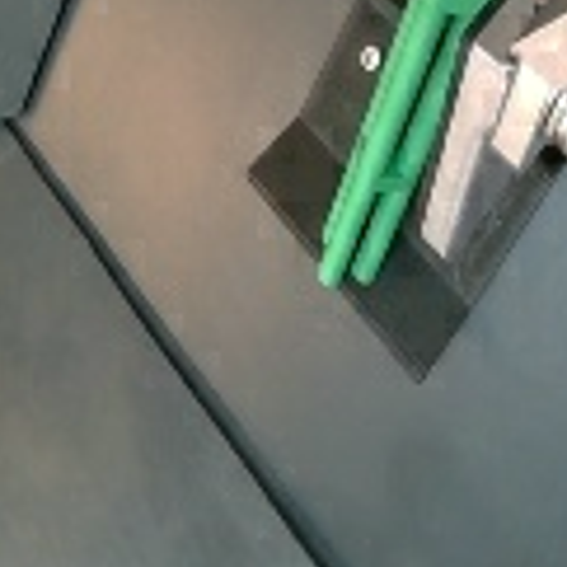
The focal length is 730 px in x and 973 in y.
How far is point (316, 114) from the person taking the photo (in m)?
0.396

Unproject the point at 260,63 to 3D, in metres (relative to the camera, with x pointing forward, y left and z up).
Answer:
(0.414, 0.014, 0.095)

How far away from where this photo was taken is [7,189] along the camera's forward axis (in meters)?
0.495

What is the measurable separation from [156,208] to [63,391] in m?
0.103

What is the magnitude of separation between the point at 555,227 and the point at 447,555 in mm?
146

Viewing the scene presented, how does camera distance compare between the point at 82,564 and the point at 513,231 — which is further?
the point at 82,564

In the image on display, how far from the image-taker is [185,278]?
462 millimetres

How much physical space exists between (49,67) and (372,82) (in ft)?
0.782

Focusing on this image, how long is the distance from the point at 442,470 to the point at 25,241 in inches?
11.25

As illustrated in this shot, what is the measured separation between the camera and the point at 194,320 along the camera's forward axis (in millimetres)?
464

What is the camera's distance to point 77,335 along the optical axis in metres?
0.468

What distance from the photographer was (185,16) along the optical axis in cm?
43.2

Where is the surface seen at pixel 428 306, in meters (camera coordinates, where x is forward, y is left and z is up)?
(0.373, -0.072, -0.008)

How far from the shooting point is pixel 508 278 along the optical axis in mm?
370

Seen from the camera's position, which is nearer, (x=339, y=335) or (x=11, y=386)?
(x=339, y=335)

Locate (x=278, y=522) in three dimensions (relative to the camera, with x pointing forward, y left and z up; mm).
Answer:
(443, 3, -103)

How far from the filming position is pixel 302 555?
1.440 feet

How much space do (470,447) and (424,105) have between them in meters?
0.150

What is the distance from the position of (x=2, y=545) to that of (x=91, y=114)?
0.207m

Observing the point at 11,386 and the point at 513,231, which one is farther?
the point at 11,386

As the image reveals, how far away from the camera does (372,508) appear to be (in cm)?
42.7

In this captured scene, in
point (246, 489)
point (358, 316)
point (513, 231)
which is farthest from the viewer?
point (246, 489)

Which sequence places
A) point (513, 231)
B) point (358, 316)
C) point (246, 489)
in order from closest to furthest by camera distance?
point (513, 231), point (358, 316), point (246, 489)
